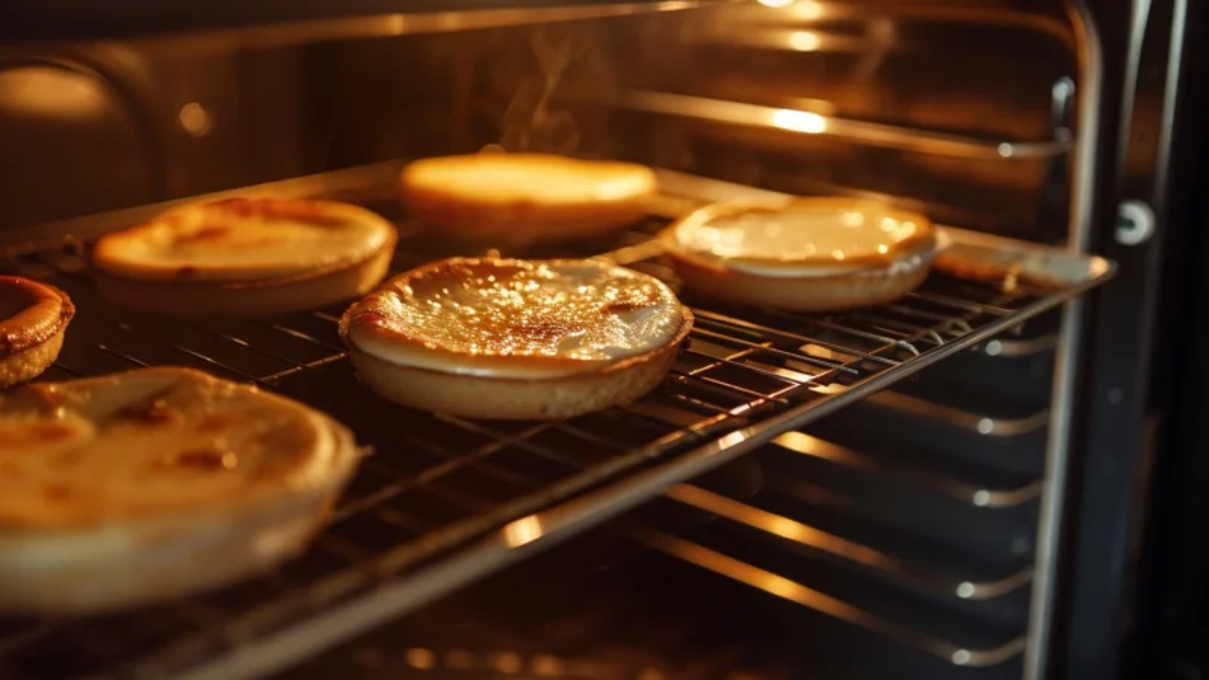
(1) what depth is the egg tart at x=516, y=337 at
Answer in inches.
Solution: 24.0 inches
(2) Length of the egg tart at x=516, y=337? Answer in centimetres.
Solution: 10.3 centimetres
